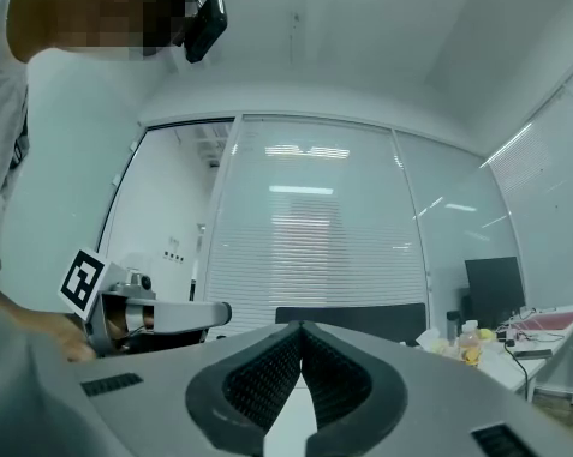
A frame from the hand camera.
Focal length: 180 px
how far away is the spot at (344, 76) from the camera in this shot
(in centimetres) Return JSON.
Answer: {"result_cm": 161.5}
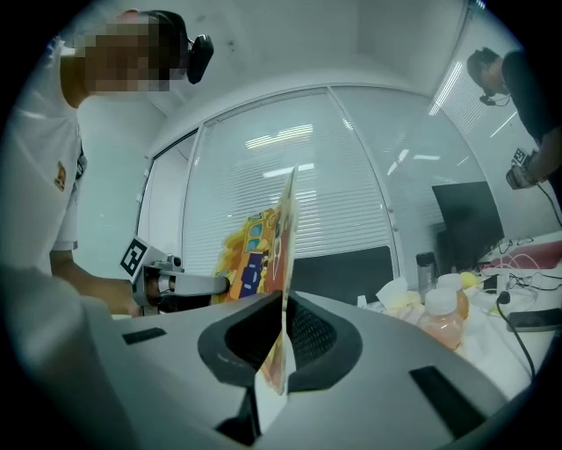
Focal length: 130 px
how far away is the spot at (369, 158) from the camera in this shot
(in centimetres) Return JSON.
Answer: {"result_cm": 64.1}
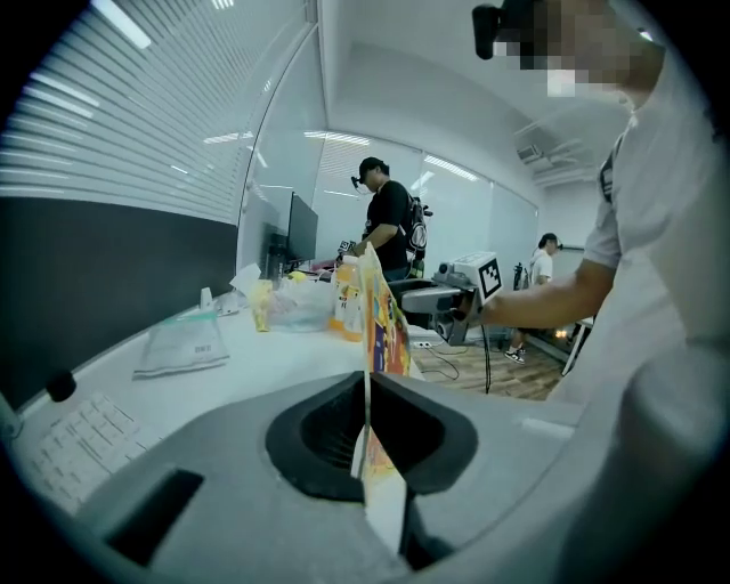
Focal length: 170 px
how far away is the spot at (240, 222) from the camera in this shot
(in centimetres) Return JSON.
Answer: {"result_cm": 57.4}
